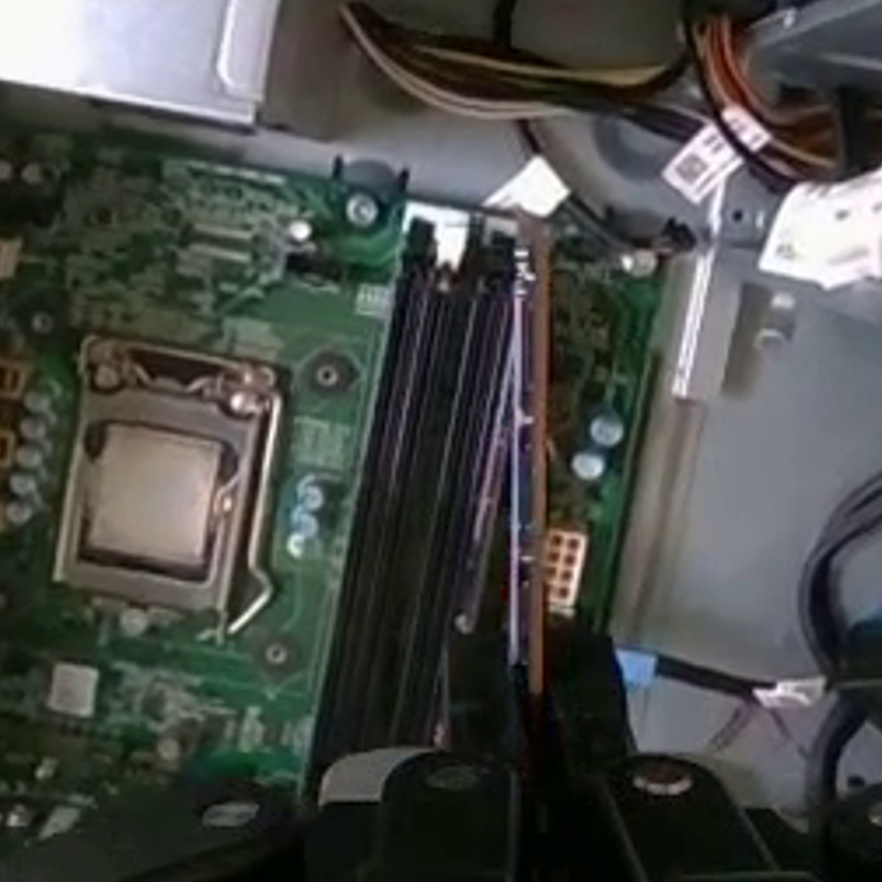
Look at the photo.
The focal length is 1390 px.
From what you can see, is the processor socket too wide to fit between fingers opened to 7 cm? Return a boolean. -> false
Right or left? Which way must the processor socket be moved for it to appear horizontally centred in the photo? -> right
